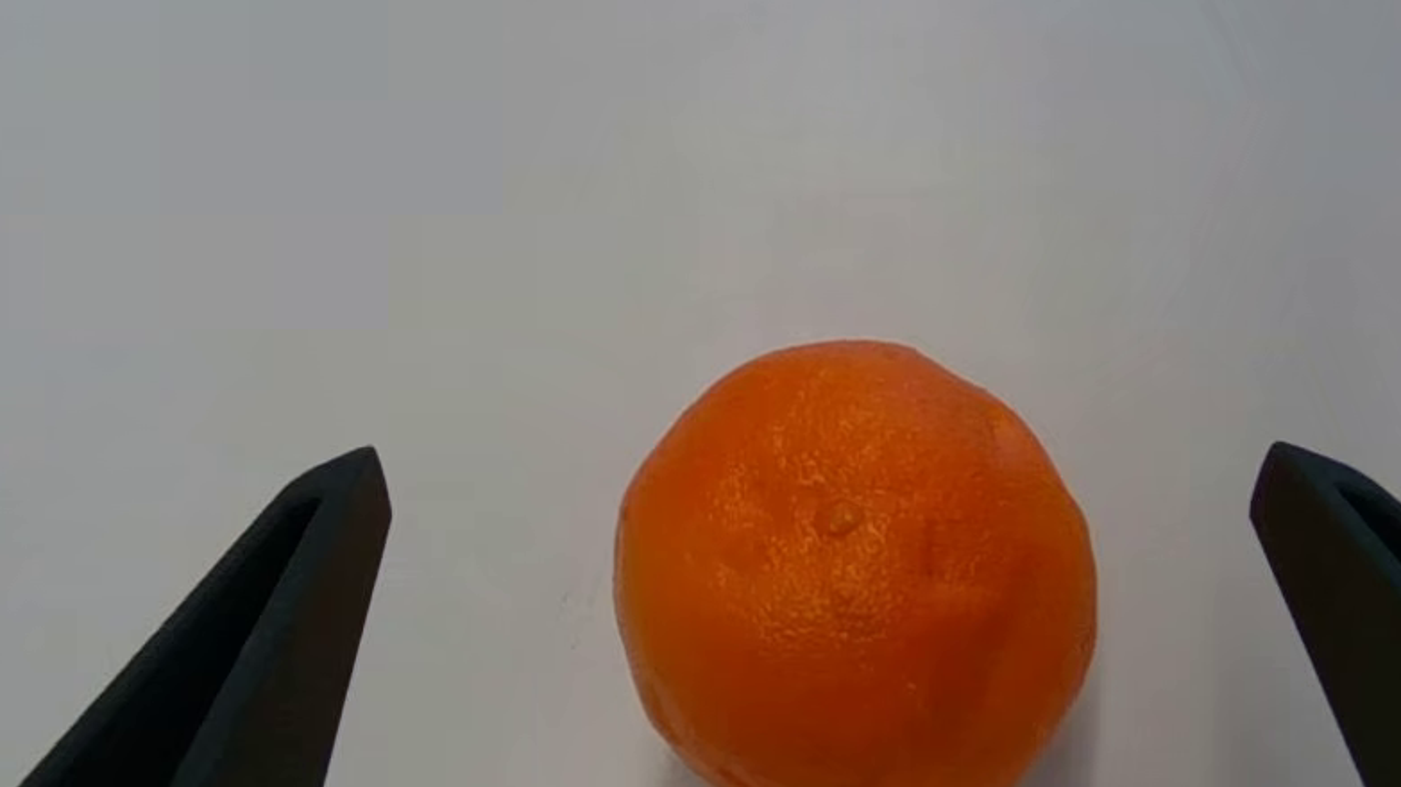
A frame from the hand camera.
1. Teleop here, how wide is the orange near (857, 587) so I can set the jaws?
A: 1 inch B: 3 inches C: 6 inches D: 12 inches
B
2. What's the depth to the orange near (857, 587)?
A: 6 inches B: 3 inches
A
